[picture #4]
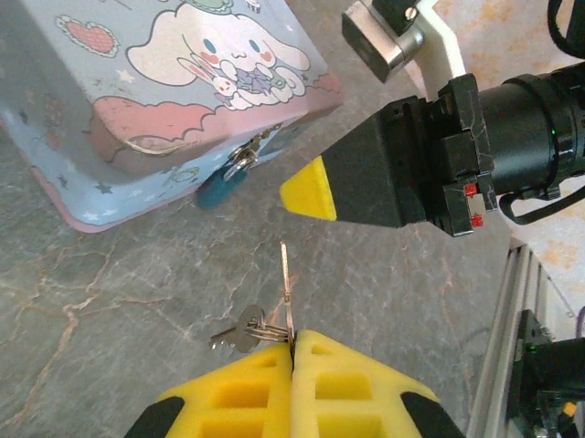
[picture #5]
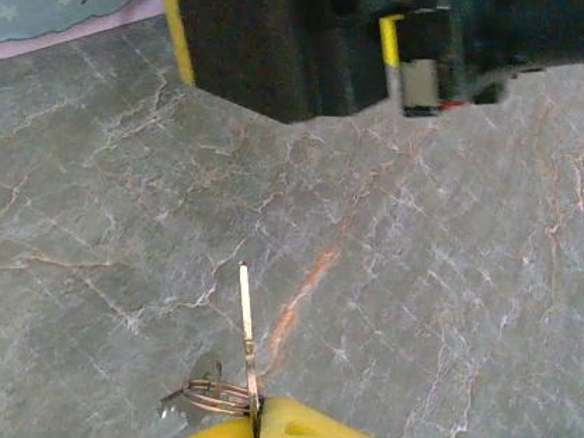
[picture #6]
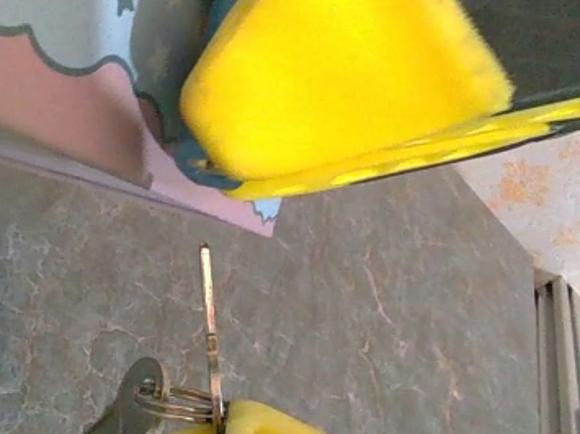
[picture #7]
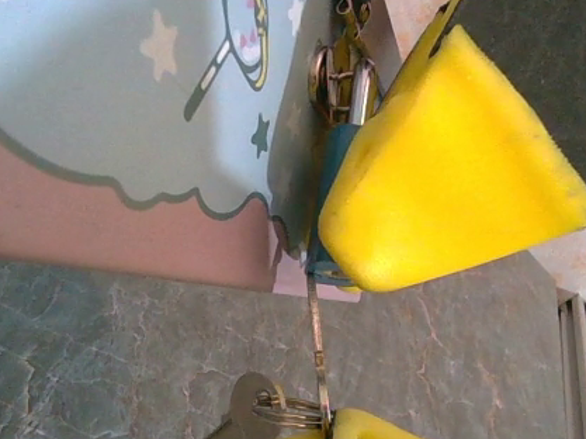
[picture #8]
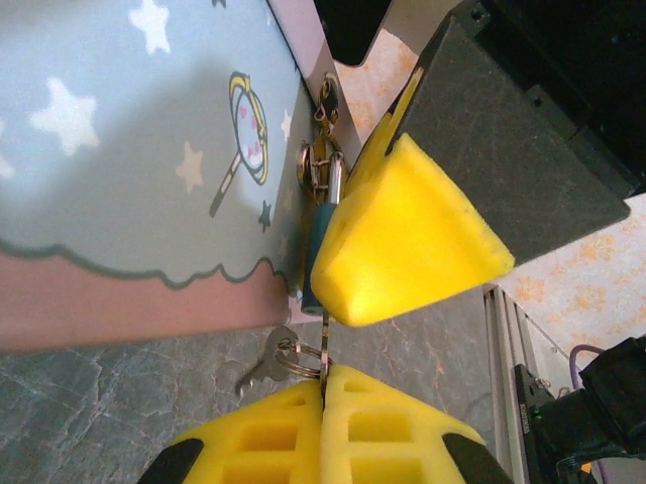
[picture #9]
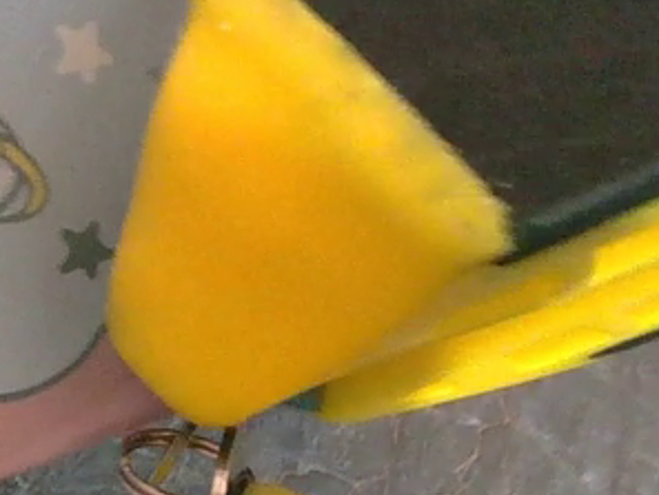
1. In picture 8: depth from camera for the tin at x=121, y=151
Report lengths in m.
0.049
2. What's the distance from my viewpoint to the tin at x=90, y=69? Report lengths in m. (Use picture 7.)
0.058
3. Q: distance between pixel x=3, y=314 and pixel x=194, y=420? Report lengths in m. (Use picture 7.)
0.077
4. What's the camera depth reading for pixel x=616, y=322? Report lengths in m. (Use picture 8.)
0.661
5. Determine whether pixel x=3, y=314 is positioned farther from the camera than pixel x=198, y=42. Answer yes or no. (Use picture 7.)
yes
